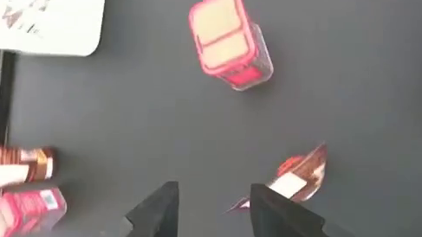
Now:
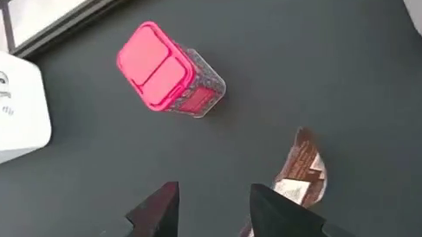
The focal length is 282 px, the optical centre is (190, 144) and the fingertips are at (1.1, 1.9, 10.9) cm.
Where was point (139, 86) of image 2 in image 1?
[201, 45]
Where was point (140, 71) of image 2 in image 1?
[208, 32]
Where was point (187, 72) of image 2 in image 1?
[249, 51]
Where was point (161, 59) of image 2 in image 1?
[231, 29]
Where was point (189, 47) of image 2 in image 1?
[256, 22]
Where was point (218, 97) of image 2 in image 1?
[262, 79]
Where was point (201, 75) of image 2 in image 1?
[257, 57]
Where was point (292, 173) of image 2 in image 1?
[298, 170]
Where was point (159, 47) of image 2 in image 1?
[234, 17]
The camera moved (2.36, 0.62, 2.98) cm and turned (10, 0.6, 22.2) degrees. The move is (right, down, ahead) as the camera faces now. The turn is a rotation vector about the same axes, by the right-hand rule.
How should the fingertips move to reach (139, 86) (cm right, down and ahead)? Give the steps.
Same point in image 1: (201, 45)
Lens distortion: small
With the camera's turn undone = (201, 45) rotated by (-10, -0.6, -22.2) degrees = (170, 100)
Shift in x = 170 - 139 = 31 px
Pixels from centre = 170 - 190 = -20 px
Depth = (focal length · move right - pixels from centre · move ahead) / shift = (282 · 2.36 - (-20) · 2.98) / 31 = (665.52 - (-59.6)) / 31 = 725.12 / 31 = 23.4 cm
Right of the camera = (x - centre x) · depth / focal length = (139 - 190) · 23.4 / 282 = -4.2 cm
Down from the camera = (y - centre y) · depth / focal length = (86 - 144) · 23.4 / 282 = -4.8 cm
Offset = (right, down, depth) - fingertips = (-4.2, -4.8, 23.4) - (1.1, 1.9, 10.9) = (-5.3, -6.7, 12.5) cm
Would closing now pinch that exact spot? no
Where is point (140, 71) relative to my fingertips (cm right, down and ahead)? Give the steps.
Same point in image 1: (208, 32)
Lens distortion: small
With the camera's turn undone = (208, 32) rotated by (-10, -0.6, -22.2) degrees = (172, 87)
Shift in x = 172 - 140 = 32 px
Pixels from centre = 172 - 190 = -18 px
Depth = (focal length · move right - pixels from centre · move ahead) / shift = (282 · 2.36 - (-18) · 2.98) / 32 = (665.52 - (-53.64)) / 32 = 719.16 / 32 = 22.5 cm
Right of the camera = (x - centre x) · depth / focal length = (140 - 190) · 22.5 / 282 = -4.0 cm
Down from the camera = (y - centre y) · depth / focal length = (71 - 144) · 22.5 / 282 = -5.8 cm
Offset = (right, down, depth) - fingertips = (-4.0, -5.8, 22.5) - (1.1, 1.9, 10.9) = (-5.1, -7.7, 11.6) cm
Would closing now pinch that exact spot? no
